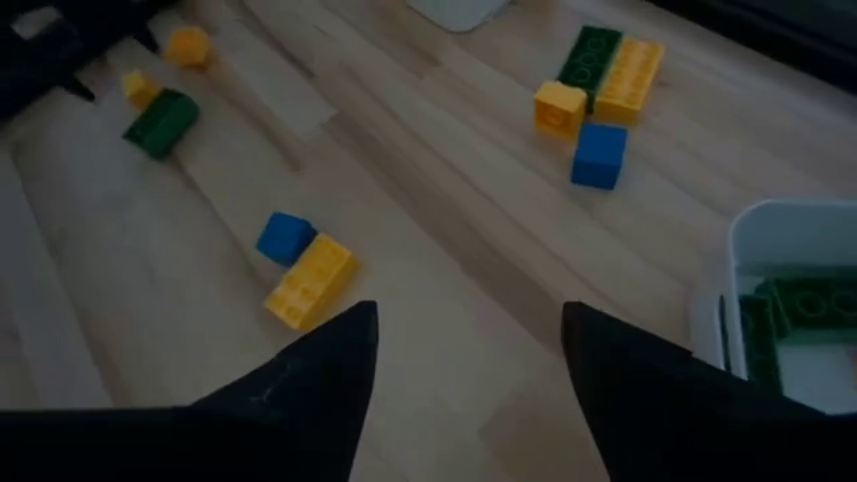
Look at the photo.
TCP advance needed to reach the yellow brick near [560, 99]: 222 mm
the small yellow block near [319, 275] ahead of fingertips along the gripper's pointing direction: 173 mm
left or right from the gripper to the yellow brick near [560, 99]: right
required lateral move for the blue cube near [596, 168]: right
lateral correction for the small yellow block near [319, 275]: left
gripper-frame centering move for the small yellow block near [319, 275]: left 88 mm, down 68 mm
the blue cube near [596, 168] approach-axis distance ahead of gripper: 187 mm
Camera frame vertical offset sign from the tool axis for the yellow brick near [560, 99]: up
